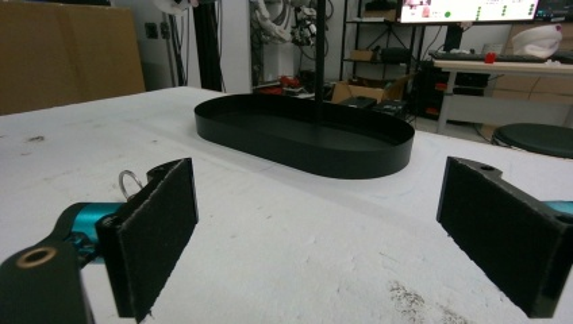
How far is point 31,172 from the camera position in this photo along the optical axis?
29.2 cm

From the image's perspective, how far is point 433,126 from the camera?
95.85 inches

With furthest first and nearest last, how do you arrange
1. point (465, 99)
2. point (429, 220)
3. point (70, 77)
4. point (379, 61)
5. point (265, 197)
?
1. point (379, 61)
2. point (70, 77)
3. point (465, 99)
4. point (265, 197)
5. point (429, 220)

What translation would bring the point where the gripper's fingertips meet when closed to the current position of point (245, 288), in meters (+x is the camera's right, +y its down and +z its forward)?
(-0.032, 0.064, 0.050)

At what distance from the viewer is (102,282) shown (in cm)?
16.5

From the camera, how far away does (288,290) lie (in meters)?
0.160

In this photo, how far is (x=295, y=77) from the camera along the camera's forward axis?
126.59 inches

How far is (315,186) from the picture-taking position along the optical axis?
26.4 centimetres

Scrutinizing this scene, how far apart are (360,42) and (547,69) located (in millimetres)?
2267

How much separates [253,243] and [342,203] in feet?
0.273

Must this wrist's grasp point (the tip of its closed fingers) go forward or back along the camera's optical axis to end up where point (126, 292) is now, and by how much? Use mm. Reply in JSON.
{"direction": "back", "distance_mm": 51}

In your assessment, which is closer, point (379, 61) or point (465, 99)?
point (465, 99)

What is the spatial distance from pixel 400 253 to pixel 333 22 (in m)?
3.353

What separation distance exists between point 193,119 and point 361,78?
2452mm

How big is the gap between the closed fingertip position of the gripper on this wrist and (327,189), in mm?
150

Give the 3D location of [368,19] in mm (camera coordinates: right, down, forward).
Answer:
(784, -1364, 2806)

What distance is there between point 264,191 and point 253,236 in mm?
62

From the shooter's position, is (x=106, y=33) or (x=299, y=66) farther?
(x=299, y=66)

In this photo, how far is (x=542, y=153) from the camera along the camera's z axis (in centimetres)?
82.3

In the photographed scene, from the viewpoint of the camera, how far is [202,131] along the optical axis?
0.374m

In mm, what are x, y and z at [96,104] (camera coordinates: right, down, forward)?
(-355, -107, 546)

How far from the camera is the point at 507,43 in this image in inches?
58.82

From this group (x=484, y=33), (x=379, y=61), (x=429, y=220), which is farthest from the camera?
(x=379, y=61)

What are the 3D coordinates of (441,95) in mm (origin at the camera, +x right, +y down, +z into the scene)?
(1313, -564, 2482)

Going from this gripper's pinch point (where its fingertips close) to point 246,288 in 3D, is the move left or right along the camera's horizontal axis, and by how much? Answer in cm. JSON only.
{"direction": "left", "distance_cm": 3.1}

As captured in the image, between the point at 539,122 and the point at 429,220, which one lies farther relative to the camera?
the point at 539,122

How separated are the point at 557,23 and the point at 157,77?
2438mm
